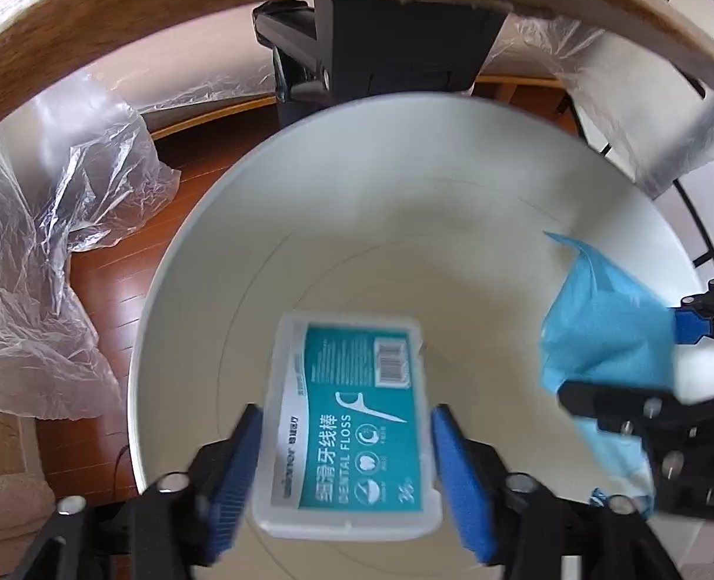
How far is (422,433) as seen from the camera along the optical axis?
9.8 cm

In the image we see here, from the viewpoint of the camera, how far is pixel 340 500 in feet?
0.273

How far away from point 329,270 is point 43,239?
439 millimetres

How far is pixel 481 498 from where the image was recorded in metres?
0.067

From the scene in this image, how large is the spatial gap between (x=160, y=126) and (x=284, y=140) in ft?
2.530

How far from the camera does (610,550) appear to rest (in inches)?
1.72

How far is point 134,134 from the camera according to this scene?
40.3 cm

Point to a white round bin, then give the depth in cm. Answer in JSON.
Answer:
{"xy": [230, 191], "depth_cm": 13.0}

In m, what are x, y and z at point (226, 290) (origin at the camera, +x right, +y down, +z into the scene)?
(-0.056, -0.001, 0.148)

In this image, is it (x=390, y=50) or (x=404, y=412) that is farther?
(x=390, y=50)

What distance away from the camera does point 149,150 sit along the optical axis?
0.437 meters

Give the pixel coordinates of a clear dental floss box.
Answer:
[348, 415]

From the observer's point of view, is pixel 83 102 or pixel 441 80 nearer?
pixel 441 80

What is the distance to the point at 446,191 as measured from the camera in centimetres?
19.4

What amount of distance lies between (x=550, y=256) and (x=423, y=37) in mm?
151

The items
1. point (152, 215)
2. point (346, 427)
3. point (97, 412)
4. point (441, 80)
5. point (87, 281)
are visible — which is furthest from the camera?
point (87, 281)

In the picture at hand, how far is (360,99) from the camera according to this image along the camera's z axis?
5.89 inches

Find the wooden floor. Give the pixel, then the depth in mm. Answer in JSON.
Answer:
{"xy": [124, 274], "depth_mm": 852}

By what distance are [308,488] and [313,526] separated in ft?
0.035

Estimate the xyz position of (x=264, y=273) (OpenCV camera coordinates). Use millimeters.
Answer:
(-44, -8, 168)
